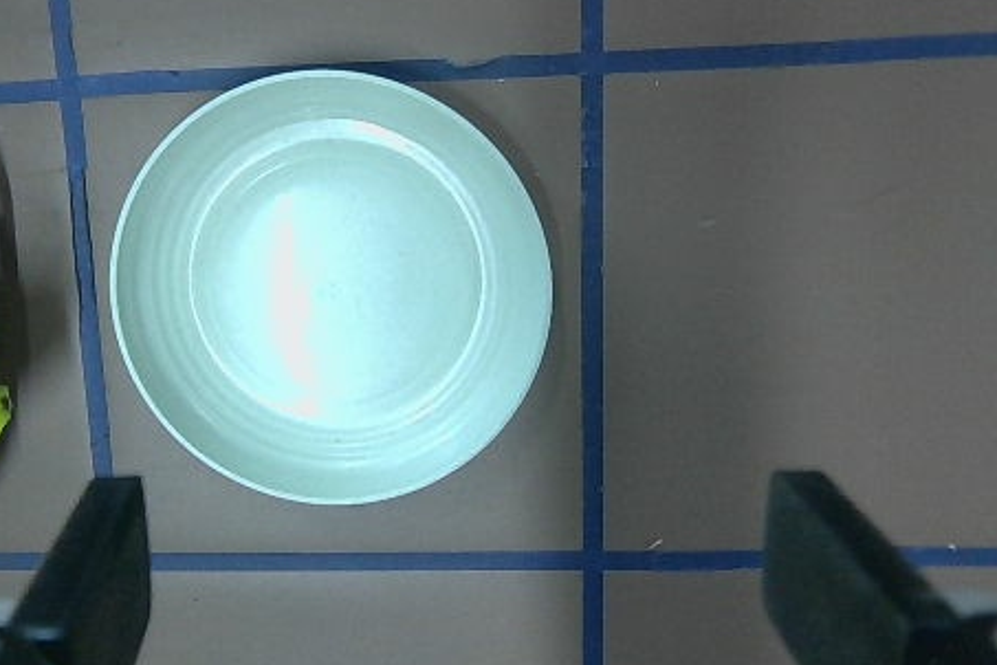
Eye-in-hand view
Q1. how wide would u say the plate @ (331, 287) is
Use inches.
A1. 7.7 inches

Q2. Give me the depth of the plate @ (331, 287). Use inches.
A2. 18.7 inches

